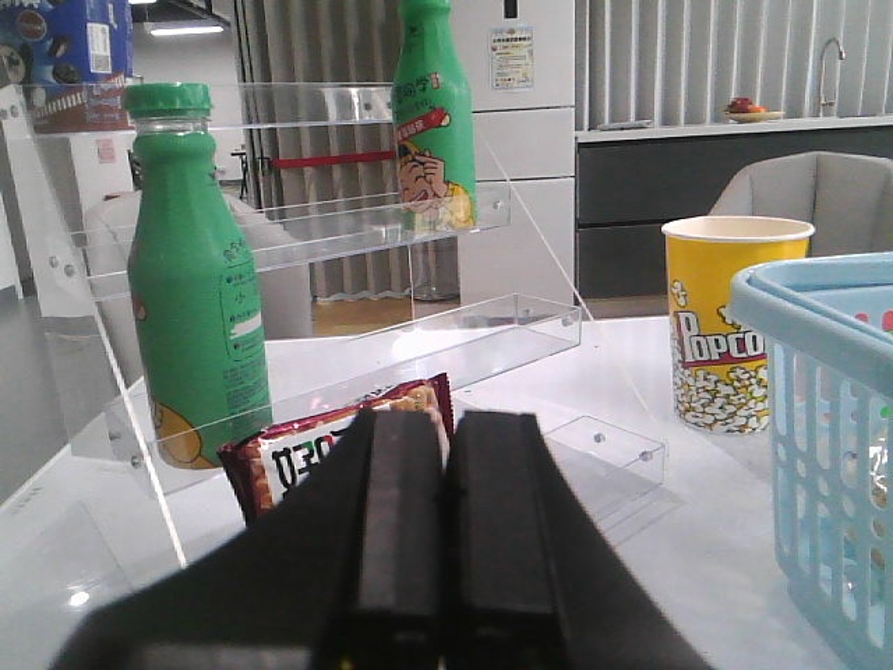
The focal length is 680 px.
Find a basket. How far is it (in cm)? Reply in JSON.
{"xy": [823, 420], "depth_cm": 33.9}
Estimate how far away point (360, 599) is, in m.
0.07
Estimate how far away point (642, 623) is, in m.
0.07
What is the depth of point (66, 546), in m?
0.49
